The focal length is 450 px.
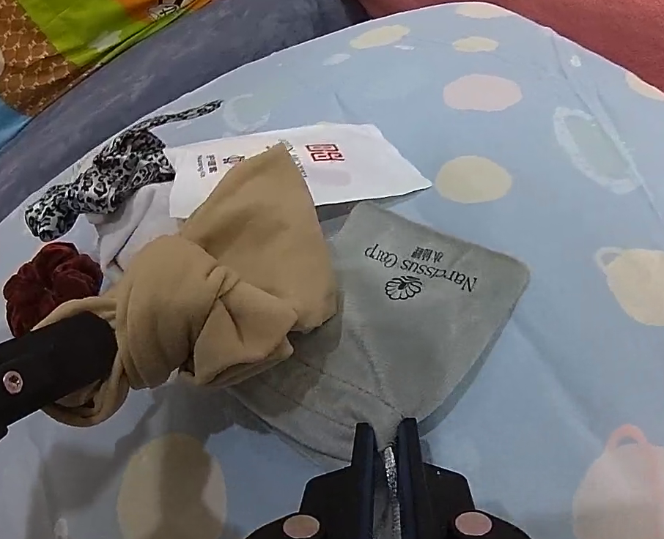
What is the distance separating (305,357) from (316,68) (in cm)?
26.0

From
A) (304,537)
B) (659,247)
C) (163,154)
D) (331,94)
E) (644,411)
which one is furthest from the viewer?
(331,94)

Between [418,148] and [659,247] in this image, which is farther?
[418,148]

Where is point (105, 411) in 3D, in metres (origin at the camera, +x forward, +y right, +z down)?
(0.116, -0.067, 0.038)

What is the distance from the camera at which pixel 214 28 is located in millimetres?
630

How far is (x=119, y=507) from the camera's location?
0.14m

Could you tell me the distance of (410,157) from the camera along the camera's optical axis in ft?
0.71

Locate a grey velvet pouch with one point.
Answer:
[422,303]

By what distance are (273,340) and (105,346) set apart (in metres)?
0.05

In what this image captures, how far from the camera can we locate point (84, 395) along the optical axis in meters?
0.11

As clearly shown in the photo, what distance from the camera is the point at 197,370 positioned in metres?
0.12

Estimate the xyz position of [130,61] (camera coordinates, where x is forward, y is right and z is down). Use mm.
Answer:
(717, -378, -390)

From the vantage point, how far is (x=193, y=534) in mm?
130

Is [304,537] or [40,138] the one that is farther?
[40,138]

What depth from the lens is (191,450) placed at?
5.96 inches

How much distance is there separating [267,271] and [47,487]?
0.15 m

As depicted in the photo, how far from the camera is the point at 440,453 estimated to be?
12.3cm

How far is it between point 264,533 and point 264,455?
71 millimetres

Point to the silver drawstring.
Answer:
(390, 471)
